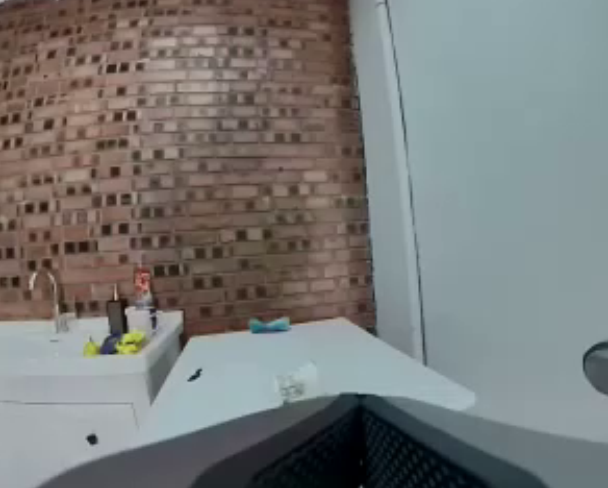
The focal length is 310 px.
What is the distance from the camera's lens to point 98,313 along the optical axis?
1.216m

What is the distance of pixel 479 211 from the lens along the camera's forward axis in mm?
696

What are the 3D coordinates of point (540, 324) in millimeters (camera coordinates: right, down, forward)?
(483, 172, 528)

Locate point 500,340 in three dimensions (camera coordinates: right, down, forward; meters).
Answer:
(0.467, 0.239, 0.646)

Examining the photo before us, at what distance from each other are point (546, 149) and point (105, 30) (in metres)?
1.818

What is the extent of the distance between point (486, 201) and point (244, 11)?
144.7 centimetres

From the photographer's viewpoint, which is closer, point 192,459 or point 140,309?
point 192,459

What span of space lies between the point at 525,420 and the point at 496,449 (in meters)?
0.765

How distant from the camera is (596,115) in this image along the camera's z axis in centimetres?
36.8

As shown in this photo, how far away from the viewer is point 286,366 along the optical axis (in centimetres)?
77.4

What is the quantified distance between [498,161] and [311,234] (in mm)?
867

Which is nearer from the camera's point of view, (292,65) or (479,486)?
(479,486)

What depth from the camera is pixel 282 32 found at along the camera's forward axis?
4.512 ft

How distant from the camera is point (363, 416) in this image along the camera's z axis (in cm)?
9.6

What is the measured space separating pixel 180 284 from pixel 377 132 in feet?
3.363

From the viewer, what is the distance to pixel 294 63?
1378 millimetres

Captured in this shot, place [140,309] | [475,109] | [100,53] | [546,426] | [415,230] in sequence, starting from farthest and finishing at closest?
[100,53] → [140,309] → [415,230] → [475,109] → [546,426]

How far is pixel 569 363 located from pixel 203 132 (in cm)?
145.6

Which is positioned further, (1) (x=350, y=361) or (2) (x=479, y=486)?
(1) (x=350, y=361)

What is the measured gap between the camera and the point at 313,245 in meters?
1.368

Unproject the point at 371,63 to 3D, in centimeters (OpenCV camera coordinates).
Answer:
(27.6, -79.3, 123.8)

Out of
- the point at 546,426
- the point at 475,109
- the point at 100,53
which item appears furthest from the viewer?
the point at 100,53

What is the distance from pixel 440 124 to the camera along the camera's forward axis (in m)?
0.821
